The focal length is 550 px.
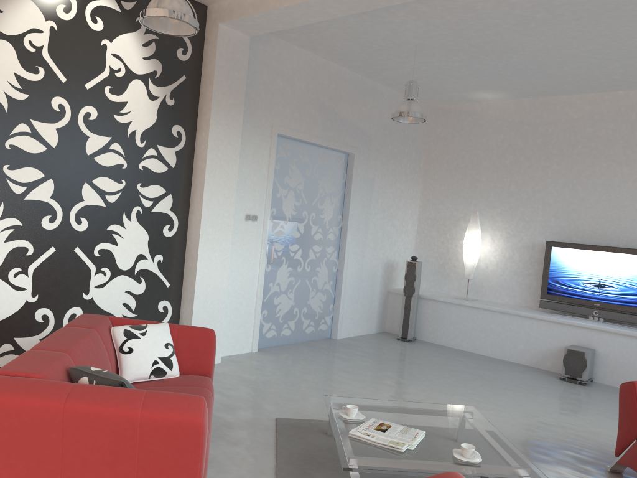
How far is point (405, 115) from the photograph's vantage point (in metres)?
5.74

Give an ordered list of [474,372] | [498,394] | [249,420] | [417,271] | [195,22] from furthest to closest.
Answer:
[417,271], [474,372], [498,394], [249,420], [195,22]

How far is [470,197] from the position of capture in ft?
26.5

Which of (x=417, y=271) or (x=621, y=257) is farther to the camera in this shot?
(x=417, y=271)

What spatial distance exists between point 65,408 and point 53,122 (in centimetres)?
284

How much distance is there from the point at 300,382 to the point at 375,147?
369cm

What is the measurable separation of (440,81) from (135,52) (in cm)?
397

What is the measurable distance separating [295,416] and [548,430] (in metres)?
2.08

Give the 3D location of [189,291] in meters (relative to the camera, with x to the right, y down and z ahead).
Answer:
(-1.25, 0.51, 5.34)

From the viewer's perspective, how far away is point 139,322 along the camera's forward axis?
386cm

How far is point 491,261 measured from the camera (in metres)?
7.84

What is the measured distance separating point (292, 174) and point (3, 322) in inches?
136

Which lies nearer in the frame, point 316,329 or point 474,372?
point 474,372

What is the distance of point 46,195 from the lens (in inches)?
172

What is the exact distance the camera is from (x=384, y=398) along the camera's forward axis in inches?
195

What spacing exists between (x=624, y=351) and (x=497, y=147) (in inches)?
126

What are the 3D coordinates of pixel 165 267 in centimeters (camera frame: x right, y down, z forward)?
(-145, 27, 525)

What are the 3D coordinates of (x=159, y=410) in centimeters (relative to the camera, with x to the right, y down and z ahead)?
(-67, 73, 234)

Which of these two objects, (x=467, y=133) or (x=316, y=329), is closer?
(x=316, y=329)

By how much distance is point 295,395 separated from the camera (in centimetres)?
480

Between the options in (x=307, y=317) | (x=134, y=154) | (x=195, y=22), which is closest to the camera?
(x=195, y=22)

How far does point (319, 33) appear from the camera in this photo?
5805mm

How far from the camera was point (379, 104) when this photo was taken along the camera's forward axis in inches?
299
